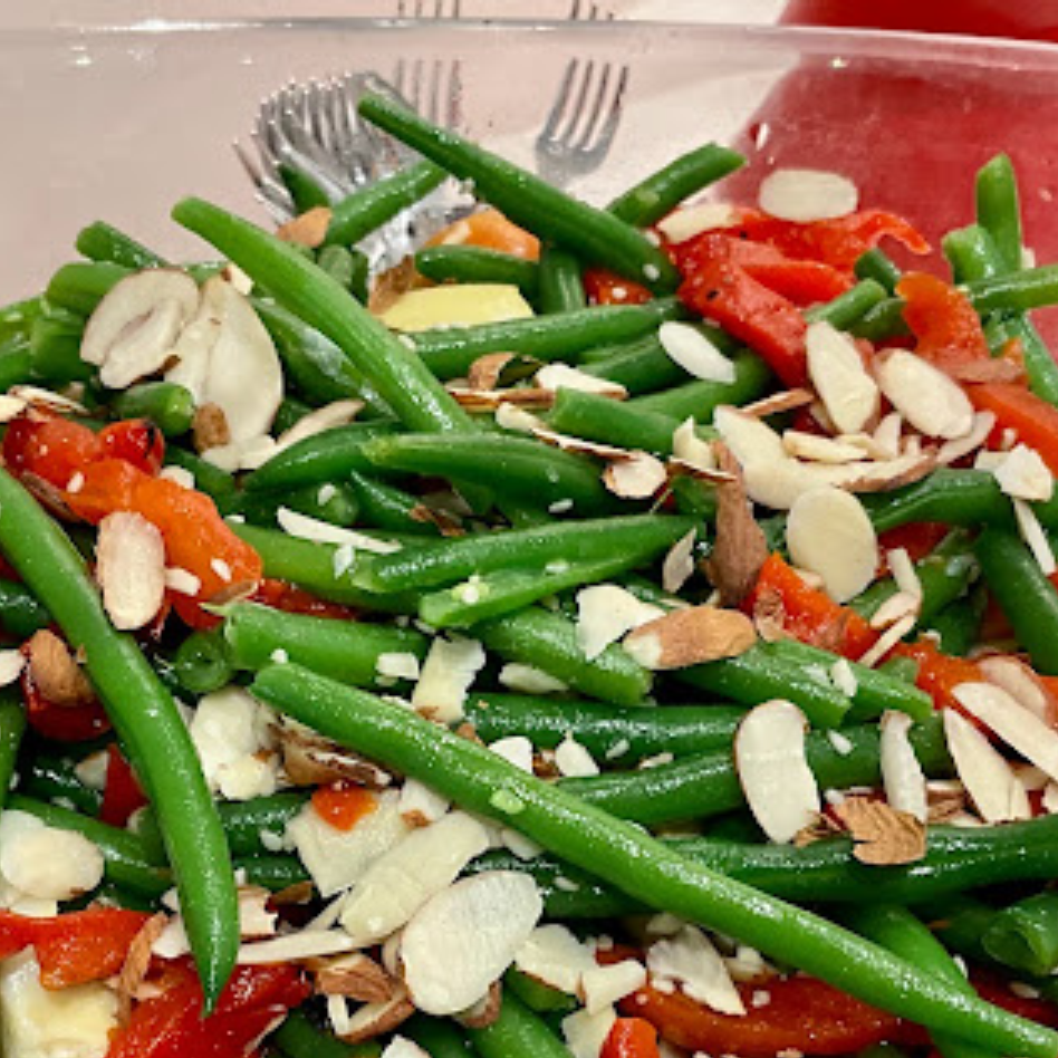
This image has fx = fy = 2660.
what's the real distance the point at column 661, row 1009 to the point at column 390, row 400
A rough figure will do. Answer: 9 centimeters.
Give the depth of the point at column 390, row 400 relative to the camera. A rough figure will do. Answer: 35 centimeters.
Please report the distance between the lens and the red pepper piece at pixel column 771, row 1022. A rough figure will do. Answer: 32 centimeters.
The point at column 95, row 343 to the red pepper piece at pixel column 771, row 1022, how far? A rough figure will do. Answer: 13 centimeters.
